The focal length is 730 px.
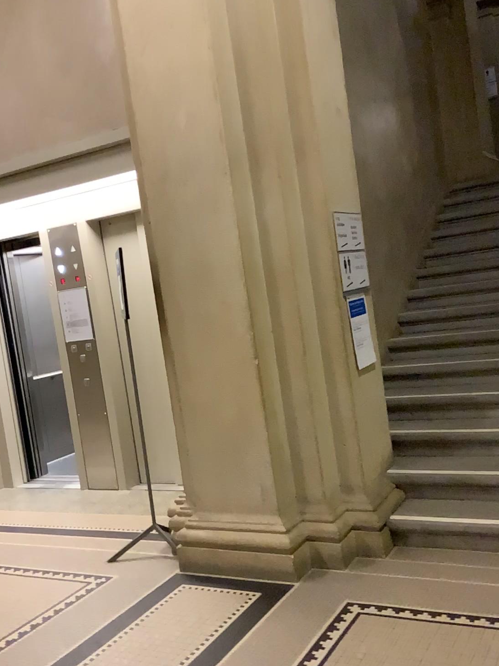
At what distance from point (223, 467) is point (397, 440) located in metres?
1.33

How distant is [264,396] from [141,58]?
6.22ft

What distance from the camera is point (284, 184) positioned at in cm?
380

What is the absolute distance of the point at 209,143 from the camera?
3.68m

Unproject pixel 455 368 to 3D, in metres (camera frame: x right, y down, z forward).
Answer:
(1.36, 0.24, 4.84)

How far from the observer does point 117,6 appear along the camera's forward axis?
3.81m

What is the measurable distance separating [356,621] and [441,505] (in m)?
1.11

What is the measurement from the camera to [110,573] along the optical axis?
160 inches

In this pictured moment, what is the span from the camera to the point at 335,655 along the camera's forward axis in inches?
113

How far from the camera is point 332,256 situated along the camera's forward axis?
3.86m

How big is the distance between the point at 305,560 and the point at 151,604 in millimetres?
797

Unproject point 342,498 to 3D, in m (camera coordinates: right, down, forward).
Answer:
(0.50, 0.89, 3.92)

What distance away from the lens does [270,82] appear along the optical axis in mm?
3771

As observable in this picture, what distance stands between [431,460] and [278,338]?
1310mm

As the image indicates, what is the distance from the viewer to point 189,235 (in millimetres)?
3791

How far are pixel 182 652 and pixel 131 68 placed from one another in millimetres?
2893

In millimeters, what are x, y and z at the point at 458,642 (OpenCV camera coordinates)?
(814, 1201, 2852)

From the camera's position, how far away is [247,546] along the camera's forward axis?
3.78m
